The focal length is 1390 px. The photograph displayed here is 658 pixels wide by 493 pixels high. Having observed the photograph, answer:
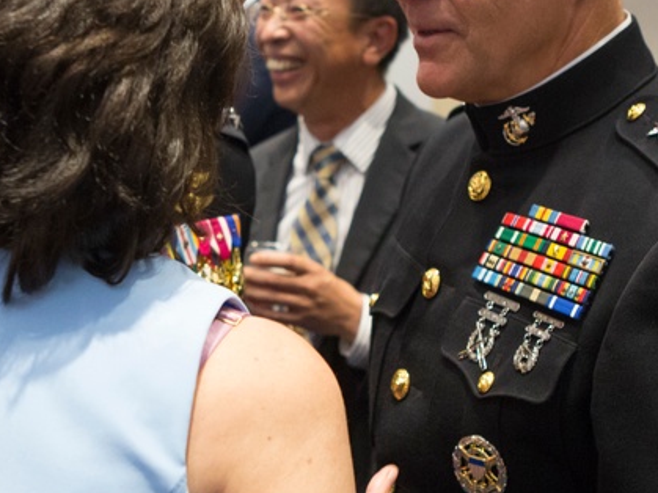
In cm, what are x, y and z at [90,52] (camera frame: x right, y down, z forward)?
(-15, -13, 89)

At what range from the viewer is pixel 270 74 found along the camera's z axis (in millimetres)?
3241

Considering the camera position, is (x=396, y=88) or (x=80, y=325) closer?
(x=80, y=325)

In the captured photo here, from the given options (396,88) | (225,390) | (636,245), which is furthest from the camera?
(396,88)

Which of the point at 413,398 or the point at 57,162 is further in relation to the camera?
the point at 413,398

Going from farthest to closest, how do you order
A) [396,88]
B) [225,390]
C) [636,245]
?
[396,88] > [636,245] > [225,390]

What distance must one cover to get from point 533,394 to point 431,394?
0.54 ft

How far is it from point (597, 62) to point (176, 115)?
793 millimetres

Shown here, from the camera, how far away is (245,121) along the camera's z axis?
3.73m

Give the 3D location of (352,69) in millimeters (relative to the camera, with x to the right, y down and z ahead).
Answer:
(52, -401, 3180)

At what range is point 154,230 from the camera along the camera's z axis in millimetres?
946

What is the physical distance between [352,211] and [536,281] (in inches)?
60.6

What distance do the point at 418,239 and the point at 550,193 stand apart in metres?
0.25

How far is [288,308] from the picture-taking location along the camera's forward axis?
7.10 ft

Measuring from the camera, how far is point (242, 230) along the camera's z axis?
6.91ft

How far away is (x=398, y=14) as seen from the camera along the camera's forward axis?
10.7 ft

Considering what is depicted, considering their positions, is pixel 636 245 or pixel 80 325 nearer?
pixel 80 325

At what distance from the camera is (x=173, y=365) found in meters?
0.89

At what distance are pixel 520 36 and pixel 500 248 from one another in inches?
9.6

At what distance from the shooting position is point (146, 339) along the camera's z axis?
0.90 metres

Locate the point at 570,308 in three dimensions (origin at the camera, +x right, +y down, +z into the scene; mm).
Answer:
(248, 64, 1456)

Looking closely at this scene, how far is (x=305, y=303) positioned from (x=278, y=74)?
1.16 m

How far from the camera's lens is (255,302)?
2217 mm
